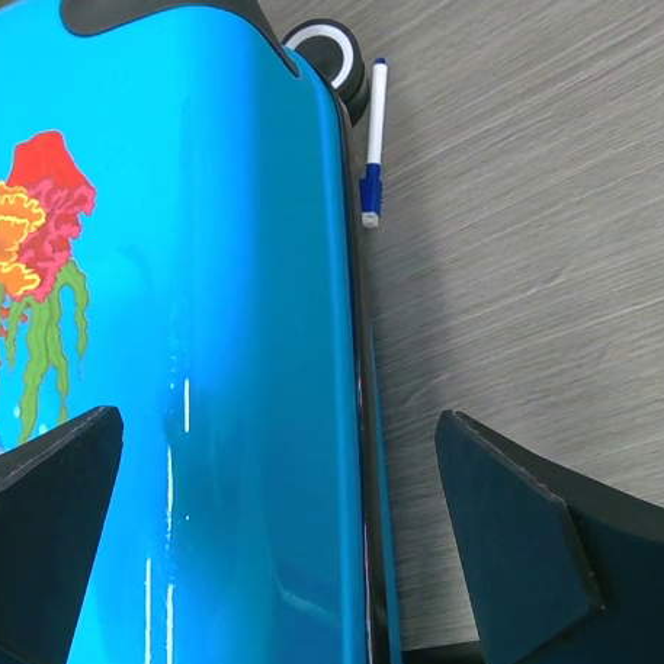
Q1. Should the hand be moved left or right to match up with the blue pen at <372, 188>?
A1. right

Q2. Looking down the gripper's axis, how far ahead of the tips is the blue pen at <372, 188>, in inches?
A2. 9 inches

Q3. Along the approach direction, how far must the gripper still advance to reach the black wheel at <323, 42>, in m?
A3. 0.28 meters

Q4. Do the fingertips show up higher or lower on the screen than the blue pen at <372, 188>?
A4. lower

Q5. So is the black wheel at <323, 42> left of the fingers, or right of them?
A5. right

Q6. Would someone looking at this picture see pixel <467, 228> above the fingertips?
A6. yes

